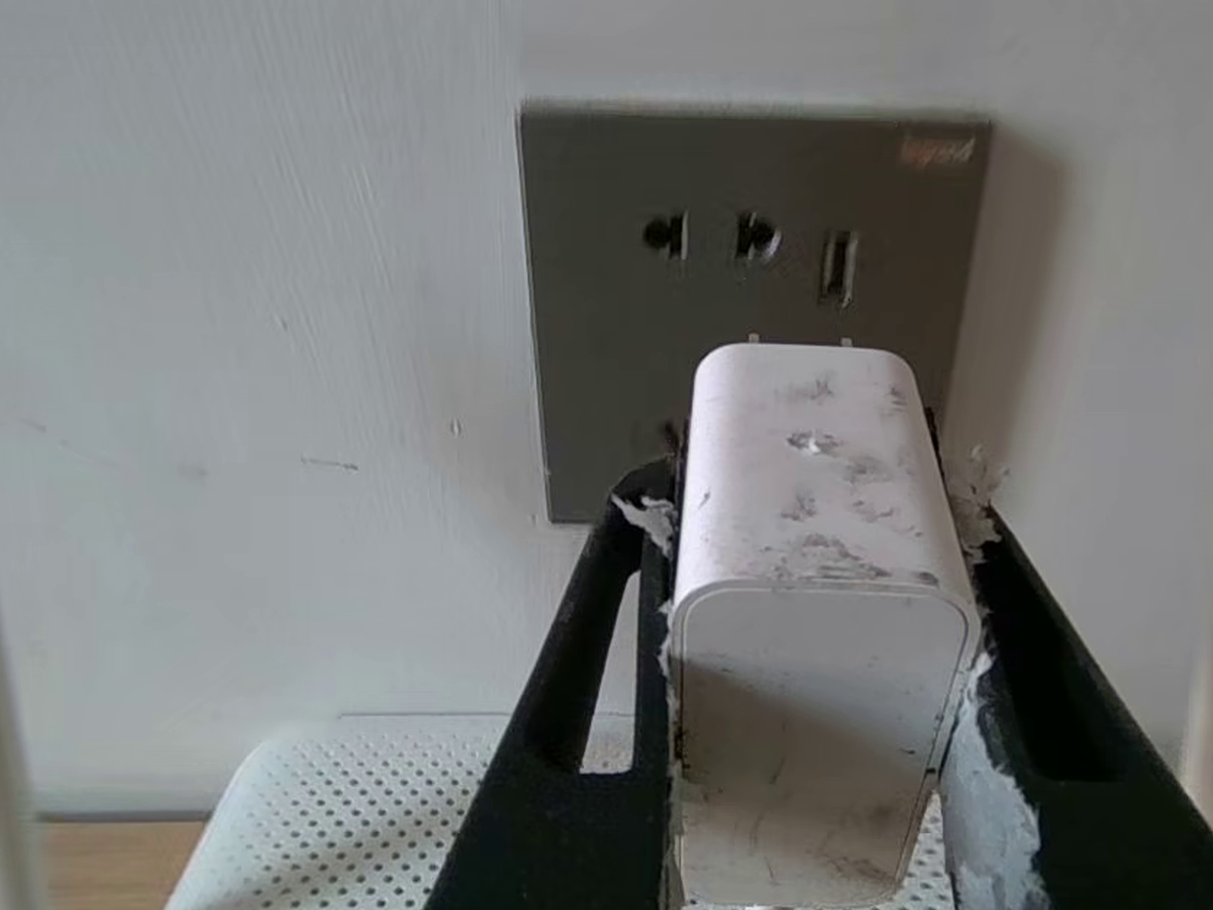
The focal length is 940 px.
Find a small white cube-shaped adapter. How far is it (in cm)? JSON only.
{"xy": [823, 638], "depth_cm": 8.8}
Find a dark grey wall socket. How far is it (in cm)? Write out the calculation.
Position in the image: (727, 226)
Opposite edges: (534, 313), (960, 313)
Size in pixels = 960 - 534 = 426 px
True size ≈ 8.4 cm
Depth = focal length * true size / size in pixels = 940 * 8.4 / 426 = 18.5 cm
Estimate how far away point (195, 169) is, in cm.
17.6
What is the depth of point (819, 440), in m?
0.103
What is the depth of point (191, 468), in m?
0.206
